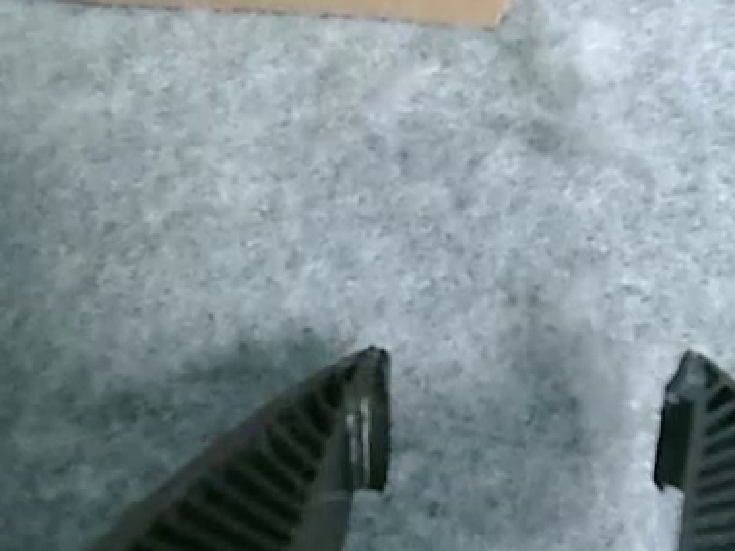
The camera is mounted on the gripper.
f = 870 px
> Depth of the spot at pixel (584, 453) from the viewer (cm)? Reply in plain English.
Depth: 13.5 centimetres.
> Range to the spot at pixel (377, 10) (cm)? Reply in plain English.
I'd say 15.8 centimetres.
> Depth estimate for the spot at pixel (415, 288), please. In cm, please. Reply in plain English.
Looks like 14.4 centimetres.
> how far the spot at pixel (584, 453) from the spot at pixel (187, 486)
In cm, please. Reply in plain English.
Close to 6.5 centimetres.
